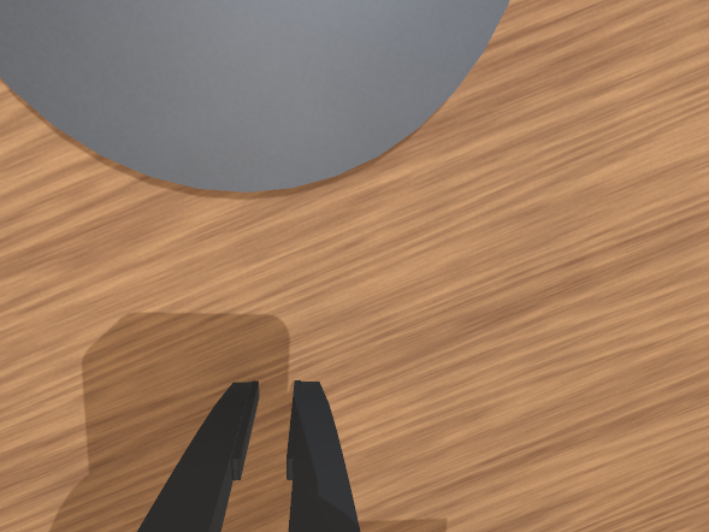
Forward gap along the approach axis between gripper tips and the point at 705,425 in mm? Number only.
15
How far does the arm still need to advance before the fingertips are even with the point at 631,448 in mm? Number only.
13
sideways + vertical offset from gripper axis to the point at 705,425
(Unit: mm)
right by 109, down by 19
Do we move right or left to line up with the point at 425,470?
right
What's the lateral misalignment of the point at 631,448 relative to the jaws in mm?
right by 89
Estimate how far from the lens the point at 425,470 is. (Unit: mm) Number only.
122
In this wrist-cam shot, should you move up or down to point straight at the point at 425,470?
down
